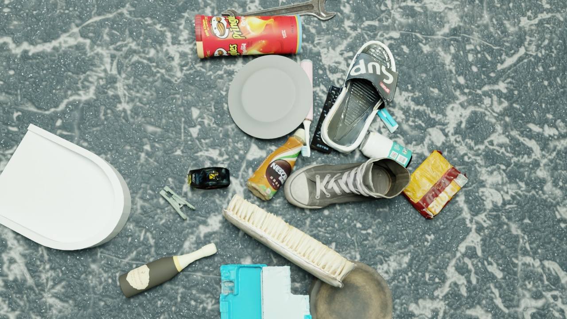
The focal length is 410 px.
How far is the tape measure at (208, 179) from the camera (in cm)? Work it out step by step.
Opposite edges: (187, 179), (229, 177)
Real size parallel to the image plane ~ 8.3 cm
Apparent size = sqrt((229 - 187)**2 + (179 - 177)**2) = 42 px
Distance = focal length * real size / apparent size = 410 * 8.3 / 42 = 81.0 cm
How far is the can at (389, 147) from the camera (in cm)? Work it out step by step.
Opposite edges: (362, 140), (409, 164)
Real size parallel to the image plane ~ 11.0 cm
Apparent size = sqrt((409 - 362)**2 + (164 - 140)**2) = 53 px
Distance = focal length * real size / apparent size = 410 * 11.0 / 53 = 85.1 cm
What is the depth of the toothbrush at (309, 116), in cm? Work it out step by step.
Opposite edges: (306, 59), (307, 157)
Real size parallel to the image plane ~ 20.4 cm
Apparent size = sqrt((307 - 306)**2 + (157 - 59)**2) = 98 px
Distance = focal length * real size / apparent size = 410 * 20.4 / 98 = 85.3 cm
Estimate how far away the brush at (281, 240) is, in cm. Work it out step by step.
Opposite edges: (228, 204), (345, 276)
Real size parallel to the image plane ~ 25.6 cm
Apparent size = sqrt((345 - 228)**2 + (276 - 204)**2) = 137 px
Distance = focal length * real size / apparent size = 410 * 25.6 / 137 = 76.6 cm
